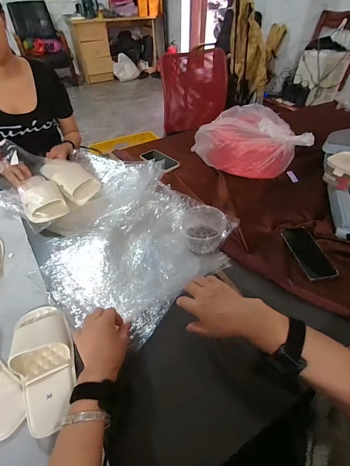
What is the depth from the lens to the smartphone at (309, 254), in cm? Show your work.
Edges: (288, 228), (326, 279)
True span parallel to the image plane ~ 16.2 cm
Apparent span = sqrt((326 - 288)**2 + (279 - 228)**2) = 64 px
Focal length ~ 250 px
Distance = focal length * true span / apparent span = 250 * 16.2 / 64 = 63.3 cm
